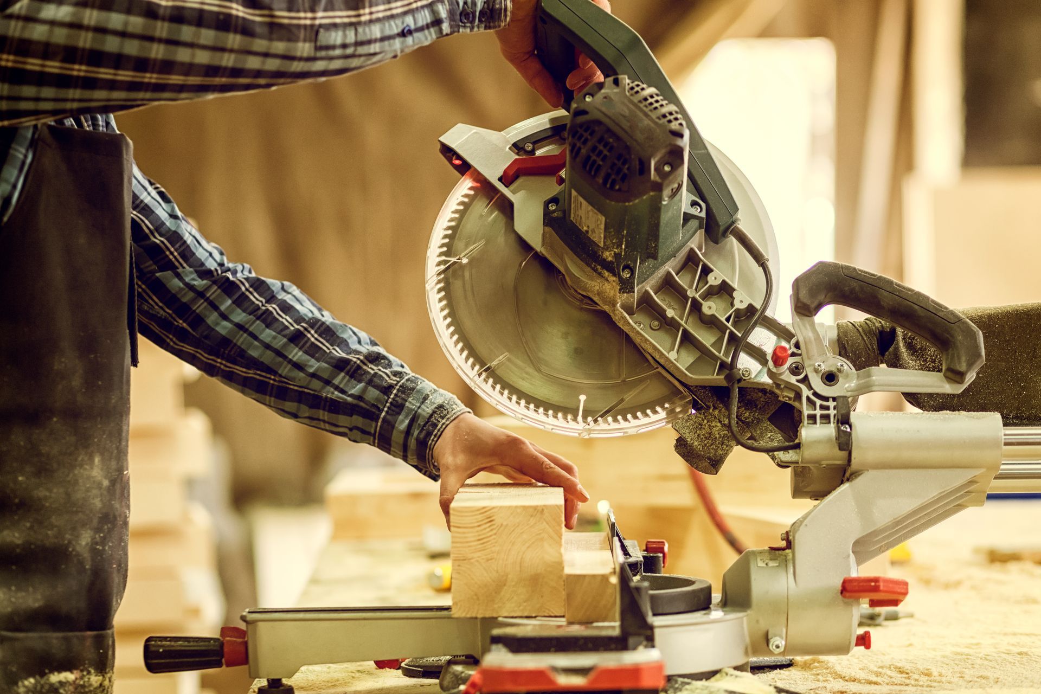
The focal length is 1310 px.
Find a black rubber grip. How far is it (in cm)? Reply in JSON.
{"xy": [893, 311], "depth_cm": 99.0}
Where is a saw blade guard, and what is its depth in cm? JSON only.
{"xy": [538, 302], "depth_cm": 106.2}
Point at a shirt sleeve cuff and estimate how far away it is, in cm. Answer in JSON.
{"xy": [430, 425], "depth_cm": 113.8}
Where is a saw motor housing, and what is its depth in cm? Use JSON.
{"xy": [624, 182], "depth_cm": 95.8}
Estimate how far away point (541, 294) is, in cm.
106.1
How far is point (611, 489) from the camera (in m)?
1.701
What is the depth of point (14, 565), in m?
0.955
